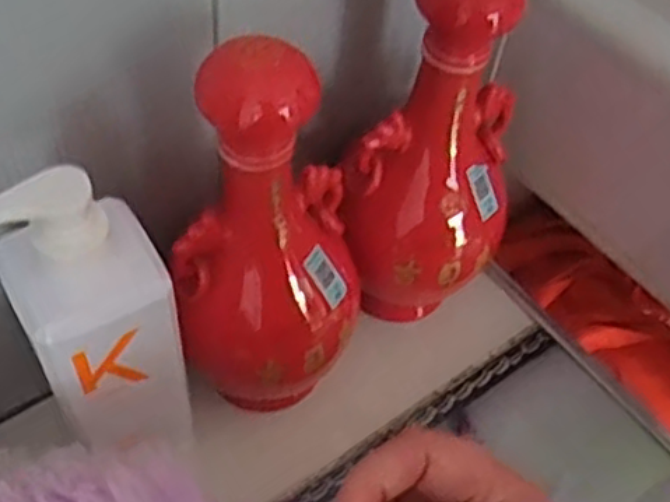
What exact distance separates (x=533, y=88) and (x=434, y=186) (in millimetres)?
103

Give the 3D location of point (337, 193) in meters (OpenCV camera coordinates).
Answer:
(0.001, -0.027, 0.417)

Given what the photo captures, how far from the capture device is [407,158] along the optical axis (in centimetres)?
43.8

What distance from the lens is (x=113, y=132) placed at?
374 millimetres

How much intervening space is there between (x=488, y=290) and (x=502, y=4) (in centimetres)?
22.3

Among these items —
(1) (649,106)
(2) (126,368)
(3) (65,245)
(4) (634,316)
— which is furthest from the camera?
(4) (634,316)

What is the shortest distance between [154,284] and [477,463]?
0.468 ft

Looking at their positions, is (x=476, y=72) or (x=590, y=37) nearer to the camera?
(x=476, y=72)

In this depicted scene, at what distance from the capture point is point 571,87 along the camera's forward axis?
0.483 meters

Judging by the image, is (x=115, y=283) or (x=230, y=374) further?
(x=230, y=374)

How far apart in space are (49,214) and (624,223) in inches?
12.68

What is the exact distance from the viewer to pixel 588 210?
0.508 meters

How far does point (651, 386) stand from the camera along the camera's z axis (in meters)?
0.599

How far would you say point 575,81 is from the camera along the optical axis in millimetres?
480

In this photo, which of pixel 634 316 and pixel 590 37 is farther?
pixel 634 316

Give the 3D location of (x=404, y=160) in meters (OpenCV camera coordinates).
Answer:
(0.035, -0.046, 0.438)

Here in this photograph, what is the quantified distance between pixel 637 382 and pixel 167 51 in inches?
16.13

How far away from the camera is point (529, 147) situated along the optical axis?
0.526 meters

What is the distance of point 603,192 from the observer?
0.494 metres

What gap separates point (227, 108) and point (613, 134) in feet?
0.774

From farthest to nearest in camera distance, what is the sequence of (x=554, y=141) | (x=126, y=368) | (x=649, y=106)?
(x=554, y=141) → (x=649, y=106) → (x=126, y=368)

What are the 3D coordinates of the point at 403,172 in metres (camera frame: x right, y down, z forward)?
(0.035, -0.040, 0.442)

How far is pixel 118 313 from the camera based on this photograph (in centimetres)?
33.1
